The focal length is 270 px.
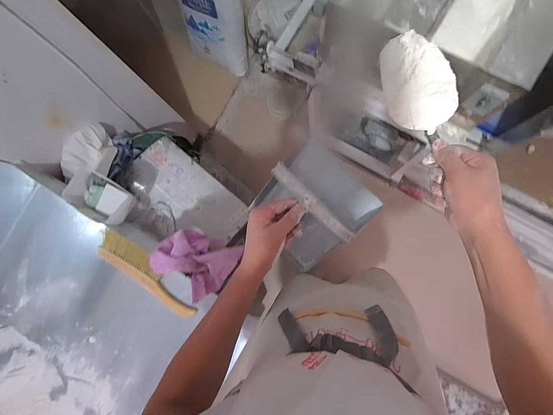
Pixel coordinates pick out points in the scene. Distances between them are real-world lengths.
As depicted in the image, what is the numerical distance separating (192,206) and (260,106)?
1.005 meters

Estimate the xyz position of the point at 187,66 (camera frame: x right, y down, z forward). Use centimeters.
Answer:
(-65.9, -103.9, 199.9)

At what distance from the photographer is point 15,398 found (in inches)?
29.75

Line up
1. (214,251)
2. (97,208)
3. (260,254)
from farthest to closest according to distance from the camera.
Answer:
(97,208)
(214,251)
(260,254)

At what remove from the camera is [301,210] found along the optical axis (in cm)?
45.1

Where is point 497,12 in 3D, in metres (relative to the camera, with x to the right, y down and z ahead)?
(0.565, -0.499, 0.696)

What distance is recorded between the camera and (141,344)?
77.0cm

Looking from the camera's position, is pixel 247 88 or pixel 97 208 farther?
pixel 247 88

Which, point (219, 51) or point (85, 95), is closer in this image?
point (85, 95)

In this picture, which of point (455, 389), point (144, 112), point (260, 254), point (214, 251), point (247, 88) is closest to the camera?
point (260, 254)

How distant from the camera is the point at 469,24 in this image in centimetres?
71.6

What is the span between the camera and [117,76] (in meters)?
0.981

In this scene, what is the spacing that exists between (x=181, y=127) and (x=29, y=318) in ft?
3.299

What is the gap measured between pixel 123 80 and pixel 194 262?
798 millimetres

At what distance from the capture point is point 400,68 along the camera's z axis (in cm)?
41.8

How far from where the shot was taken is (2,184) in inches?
31.24

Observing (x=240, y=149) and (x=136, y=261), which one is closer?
(x=136, y=261)

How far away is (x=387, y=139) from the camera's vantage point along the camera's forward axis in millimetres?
1299

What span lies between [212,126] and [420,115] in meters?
1.445

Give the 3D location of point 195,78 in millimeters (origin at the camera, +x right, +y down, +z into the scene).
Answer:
(-618, -980, 2060)

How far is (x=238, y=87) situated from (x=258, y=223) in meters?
1.514

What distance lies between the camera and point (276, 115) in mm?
1679

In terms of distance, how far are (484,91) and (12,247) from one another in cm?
136.0
